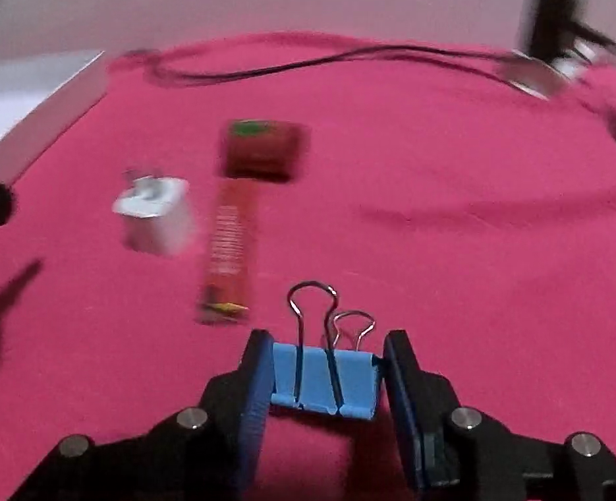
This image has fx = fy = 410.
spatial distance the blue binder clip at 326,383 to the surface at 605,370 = 0.117 m.
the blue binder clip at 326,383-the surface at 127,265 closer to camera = The blue binder clip at 326,383.
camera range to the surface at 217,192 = 0.213 m.
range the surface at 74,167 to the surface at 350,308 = 0.211 m.
